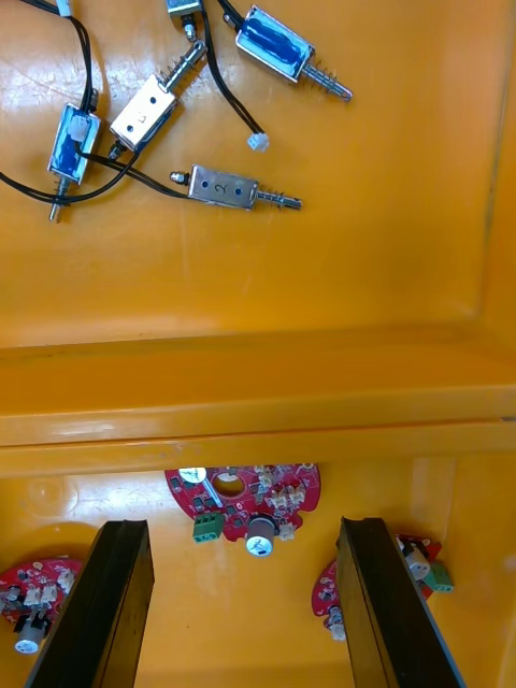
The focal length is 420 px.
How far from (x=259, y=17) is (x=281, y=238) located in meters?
0.091

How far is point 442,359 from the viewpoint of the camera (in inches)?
7.44

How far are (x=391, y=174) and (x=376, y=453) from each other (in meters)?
0.130

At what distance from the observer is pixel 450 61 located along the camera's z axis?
186 millimetres

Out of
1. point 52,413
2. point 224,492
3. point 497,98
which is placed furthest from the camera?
point 224,492

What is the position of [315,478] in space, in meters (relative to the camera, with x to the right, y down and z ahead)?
(0.038, 0.083, 0.240)

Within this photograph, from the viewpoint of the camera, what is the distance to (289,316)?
224mm

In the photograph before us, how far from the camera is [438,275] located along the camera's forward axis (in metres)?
0.218

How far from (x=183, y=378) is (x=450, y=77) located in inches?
7.12

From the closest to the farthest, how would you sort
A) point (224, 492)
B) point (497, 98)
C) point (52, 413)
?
point (52, 413) < point (497, 98) < point (224, 492)

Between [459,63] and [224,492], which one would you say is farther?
[224,492]

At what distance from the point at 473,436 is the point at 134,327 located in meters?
0.169

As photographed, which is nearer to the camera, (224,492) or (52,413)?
(52,413)

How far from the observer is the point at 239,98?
189 millimetres

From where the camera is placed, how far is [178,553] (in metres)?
0.276

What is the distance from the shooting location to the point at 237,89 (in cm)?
18.8

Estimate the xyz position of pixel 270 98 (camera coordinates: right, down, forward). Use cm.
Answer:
(1.0, -10.6, 18.9)

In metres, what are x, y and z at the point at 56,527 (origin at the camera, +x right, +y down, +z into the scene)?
(-0.123, 0.124, 0.268)

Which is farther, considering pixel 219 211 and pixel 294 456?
pixel 219 211

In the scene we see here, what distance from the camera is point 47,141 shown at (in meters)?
0.194

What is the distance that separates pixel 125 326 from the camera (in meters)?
0.225

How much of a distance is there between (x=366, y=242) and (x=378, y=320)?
43 mm

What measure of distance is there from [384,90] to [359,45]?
0.071 feet
